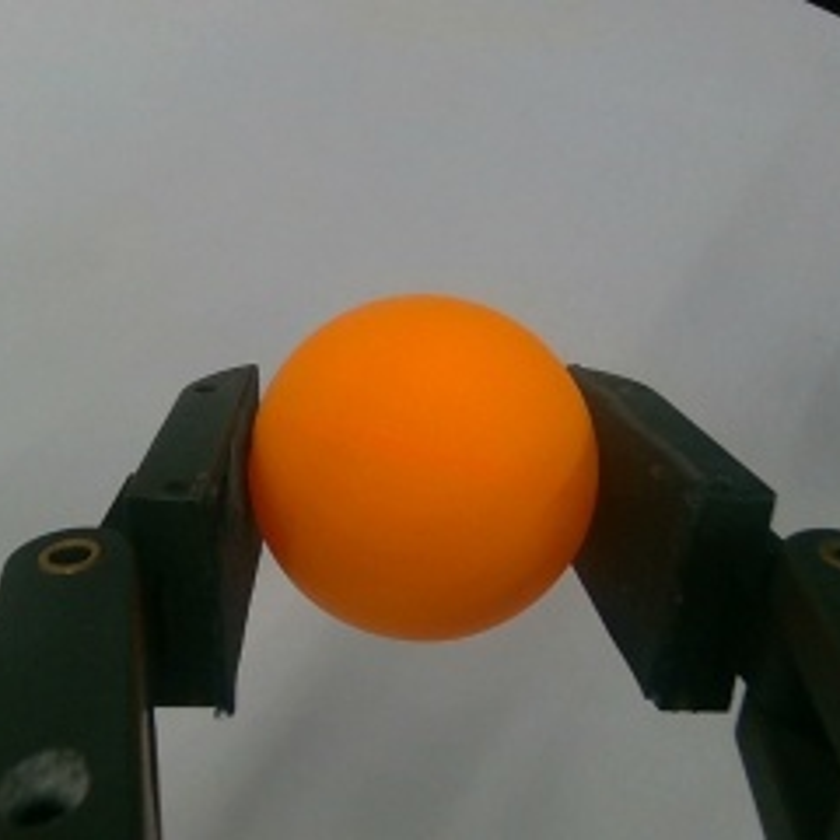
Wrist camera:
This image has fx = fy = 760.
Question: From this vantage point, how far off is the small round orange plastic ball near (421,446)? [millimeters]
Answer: Somewhere near 83 millimeters.

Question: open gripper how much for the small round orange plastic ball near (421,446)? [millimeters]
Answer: Maybe 41 millimeters.

